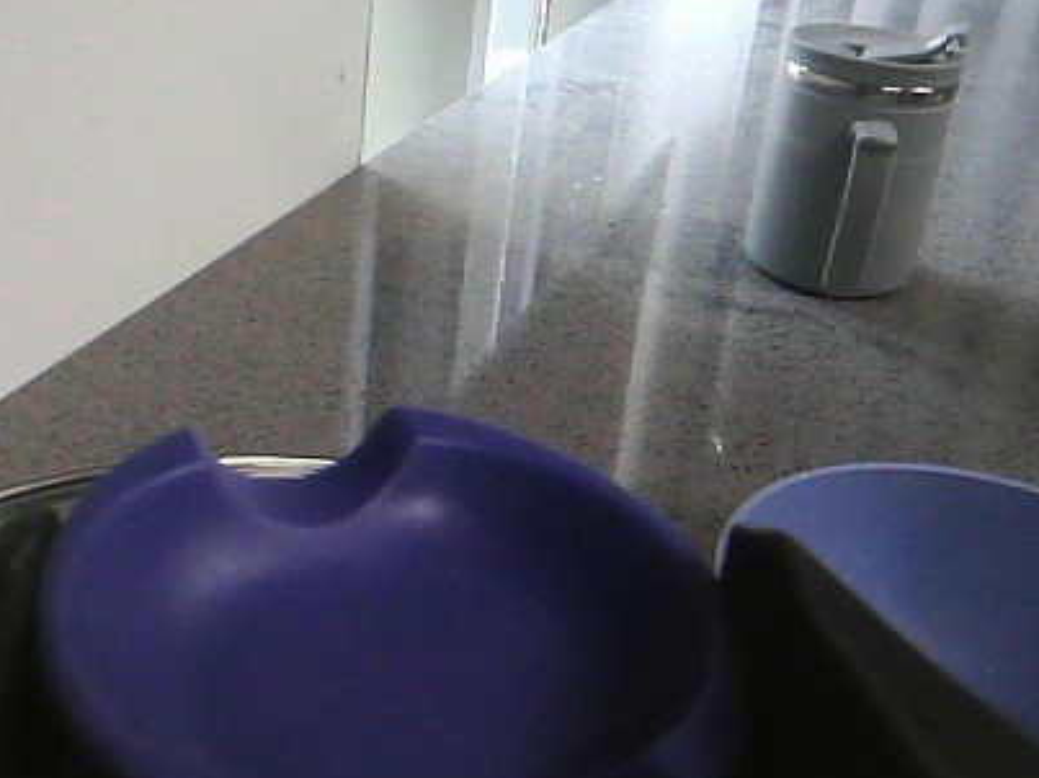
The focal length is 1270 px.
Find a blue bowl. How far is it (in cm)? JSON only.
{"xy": [421, 676], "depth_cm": 10.1}
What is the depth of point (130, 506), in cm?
10.6
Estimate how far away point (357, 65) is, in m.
0.732
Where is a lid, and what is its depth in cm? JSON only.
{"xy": [857, 55], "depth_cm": 64.9}
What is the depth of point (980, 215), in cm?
78.3
